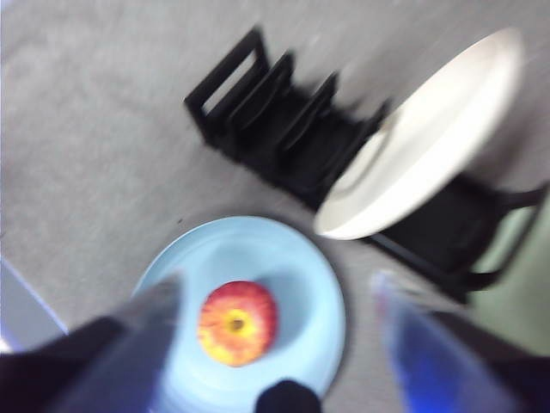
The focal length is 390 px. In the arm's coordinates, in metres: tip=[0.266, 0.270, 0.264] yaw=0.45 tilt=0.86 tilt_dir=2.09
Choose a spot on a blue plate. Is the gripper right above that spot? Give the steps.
Blue plate: pixel (305, 285)
Going straight down, the gripper lands at: (299, 362)
Error right in the image ≈ 0.007 m
Error up in the image ≈ 0.069 m
Image right, in the arm's axes = (cos(yaw), sin(yaw)) = (cos(0.45), sin(0.45)) = (0.900, 0.435)
Image up, in the arm's axes = (-sin(yaw), cos(yaw)) = (-0.435, 0.900)
Move = error right × image right + error up × image up = 0.007 × (0.900, 0.435) + 0.069 × (-0.435, 0.900) = (-0.024, 0.065) m
Goal = tip + move = (0.266, 0.270) + (-0.024, 0.065) = (0.242, 0.335) m
Distance to move = √((-0.024)² + 0.065²) = 0.069 m
Lined up (within 0.02 m)? 0.069 ≥ 0.02, so no
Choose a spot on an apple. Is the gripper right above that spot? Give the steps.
Apple: pixel (236, 323)
Going straight down, the gripper lands at: (299, 362)
Error right in the image ≈ -0.048 m
Error up in the image ≈ 0.022 m
Image right, in the arm's axes = (cos(yaw), sin(yaw)) = (cos(0.45), sin(0.45)) = (0.900, 0.435)
Image up, in the arm's axes = (-sin(yaw), cos(yaw)) = (-0.435, 0.900)
Move = error right × image right + error up × image up = -0.048 × (0.900, 0.435) + 0.022 × (-0.435, 0.900) = (-0.053, -0.001) m
Goal = tip + move = (0.266, 0.270) + (-0.053, -0.001) = (0.213, 0.269) m
Distance to move = √((-0.053)² + (-0.001)²) = 0.053 m
Lined up (within 0.02 m)? 0.053 ≥ 0.02, so no
